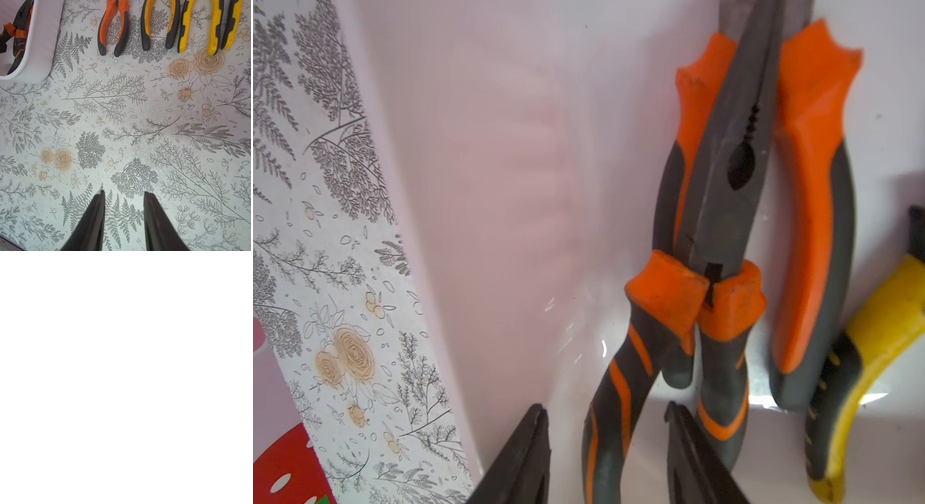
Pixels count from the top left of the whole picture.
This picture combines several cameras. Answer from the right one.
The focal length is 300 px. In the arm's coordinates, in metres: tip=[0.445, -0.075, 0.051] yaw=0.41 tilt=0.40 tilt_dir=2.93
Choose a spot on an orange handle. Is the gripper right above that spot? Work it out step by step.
Orange handle: at (606, 408)
Where the gripper would land: (616, 415)
Gap right in the image ≈ -0.001 m
Gap up in the image ≈ 0.008 m
Image right, in the arm's axes = (cos(yaw), sin(yaw)) = (cos(0.41), sin(0.41)) = (0.917, 0.399)
Image up, in the arm's axes = (-sin(yaw), cos(yaw)) = (-0.399, 0.917)
Move = gap right * image right + gap up * image up = -0.001 * (0.917, 0.399) + 0.008 * (-0.399, 0.917) = (-0.004, 0.007) m
Goal = tip + move = (0.445, -0.075) + (-0.004, 0.007) = (0.441, -0.068) m
Distance to move = sqrt((-0.004)^2 + 0.007^2) = 0.008 m
Lined up (within 0.02 m)? 0.008 < 0.02, so yes
